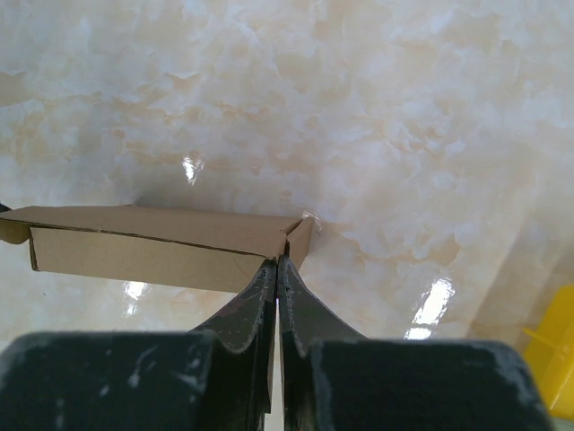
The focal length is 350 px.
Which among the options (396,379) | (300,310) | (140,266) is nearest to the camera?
(396,379)

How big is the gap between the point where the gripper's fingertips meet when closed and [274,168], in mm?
106

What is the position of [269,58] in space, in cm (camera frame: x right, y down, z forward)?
(-1.2, -11.1, 24.3)

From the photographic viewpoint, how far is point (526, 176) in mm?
212

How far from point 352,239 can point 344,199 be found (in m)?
0.026

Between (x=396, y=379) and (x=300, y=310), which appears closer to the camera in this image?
(x=396, y=379)

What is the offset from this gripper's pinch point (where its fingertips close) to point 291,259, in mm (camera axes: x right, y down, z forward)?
(6, -2, 10)

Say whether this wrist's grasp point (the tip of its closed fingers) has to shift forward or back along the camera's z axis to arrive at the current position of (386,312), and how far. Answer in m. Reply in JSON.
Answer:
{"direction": "forward", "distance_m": 0.075}

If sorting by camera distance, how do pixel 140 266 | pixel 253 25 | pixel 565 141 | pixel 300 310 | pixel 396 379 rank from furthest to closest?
1. pixel 253 25
2. pixel 565 141
3. pixel 140 266
4. pixel 300 310
5. pixel 396 379

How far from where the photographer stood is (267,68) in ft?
0.796

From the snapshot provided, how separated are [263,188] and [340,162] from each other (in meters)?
0.055

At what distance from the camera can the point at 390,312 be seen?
8.79 inches

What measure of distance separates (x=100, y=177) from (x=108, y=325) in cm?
11.0

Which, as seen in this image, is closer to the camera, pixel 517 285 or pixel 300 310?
pixel 300 310

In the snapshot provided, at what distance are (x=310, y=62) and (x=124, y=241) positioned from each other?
167 millimetres

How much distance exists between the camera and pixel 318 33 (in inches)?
9.34

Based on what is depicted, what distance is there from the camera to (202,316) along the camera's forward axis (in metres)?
0.245

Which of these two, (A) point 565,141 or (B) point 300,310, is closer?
(B) point 300,310

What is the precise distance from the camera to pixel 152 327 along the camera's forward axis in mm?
251

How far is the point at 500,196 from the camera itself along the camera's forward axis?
0.214m

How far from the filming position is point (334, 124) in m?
0.233

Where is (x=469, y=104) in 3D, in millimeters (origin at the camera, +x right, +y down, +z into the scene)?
(115, -72, 219)

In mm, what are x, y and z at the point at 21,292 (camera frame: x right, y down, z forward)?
(-208, 58, 271)

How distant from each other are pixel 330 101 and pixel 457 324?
0.539ft

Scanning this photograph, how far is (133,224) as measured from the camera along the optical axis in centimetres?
16.3

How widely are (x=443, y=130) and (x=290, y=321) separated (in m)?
0.187

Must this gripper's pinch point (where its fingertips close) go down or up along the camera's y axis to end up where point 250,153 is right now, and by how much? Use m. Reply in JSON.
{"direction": "up", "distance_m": 0.065}
